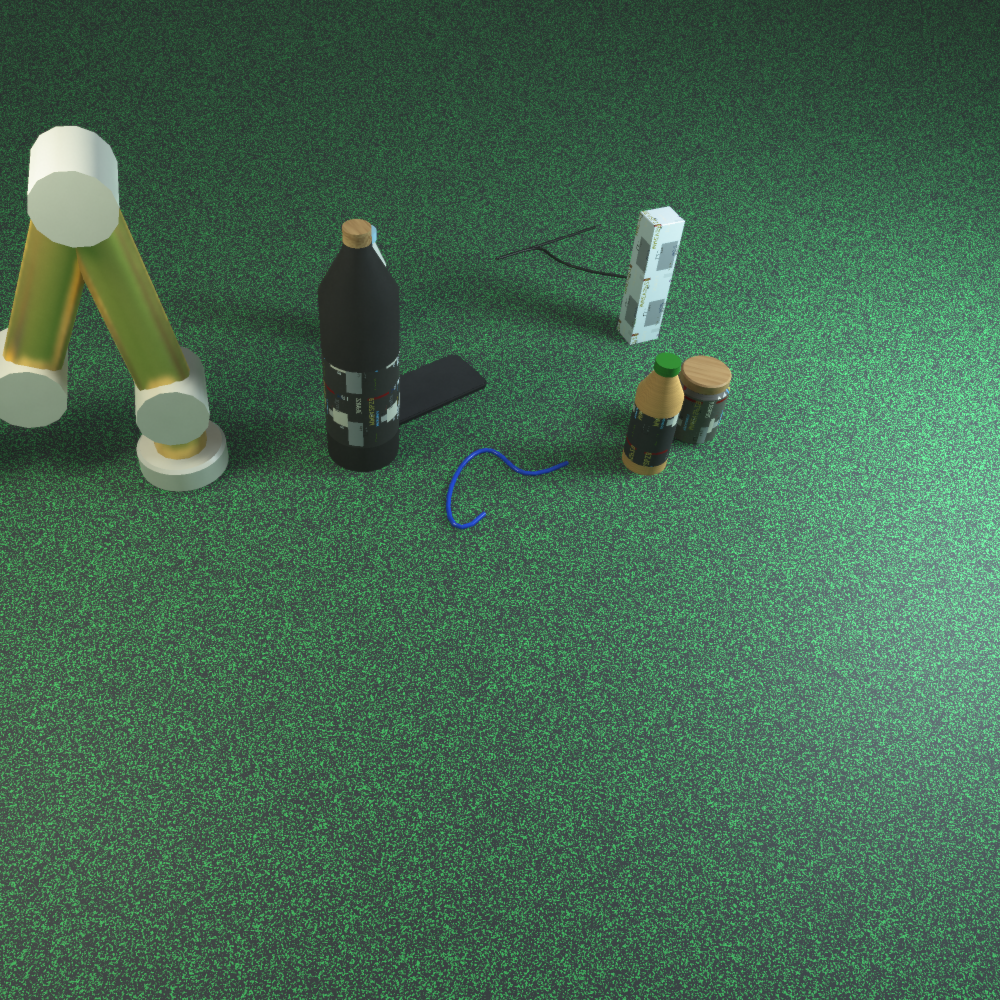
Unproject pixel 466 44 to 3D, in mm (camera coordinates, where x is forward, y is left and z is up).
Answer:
(2116, 70, 951)

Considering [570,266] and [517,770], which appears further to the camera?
[570,266]

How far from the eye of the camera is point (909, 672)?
3.564 feet

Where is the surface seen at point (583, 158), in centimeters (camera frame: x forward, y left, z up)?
(181.5, -15.0, 61.2)

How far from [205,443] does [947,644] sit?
0.873 m

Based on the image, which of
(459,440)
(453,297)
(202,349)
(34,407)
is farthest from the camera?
(453,297)

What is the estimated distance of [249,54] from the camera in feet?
6.579

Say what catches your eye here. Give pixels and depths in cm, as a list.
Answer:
- bottle [654, 417]: 119.6 cm

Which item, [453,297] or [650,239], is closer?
[650,239]

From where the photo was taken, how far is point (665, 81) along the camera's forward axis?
2064 mm

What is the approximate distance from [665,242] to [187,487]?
2.246ft

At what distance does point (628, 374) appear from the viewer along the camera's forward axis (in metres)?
1.401

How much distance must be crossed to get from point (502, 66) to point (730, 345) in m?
0.942

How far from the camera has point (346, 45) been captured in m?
2.068

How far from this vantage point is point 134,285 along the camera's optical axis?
3.299ft

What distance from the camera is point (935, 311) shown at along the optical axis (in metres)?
1.564

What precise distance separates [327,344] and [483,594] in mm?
323

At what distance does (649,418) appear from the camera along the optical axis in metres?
1.200
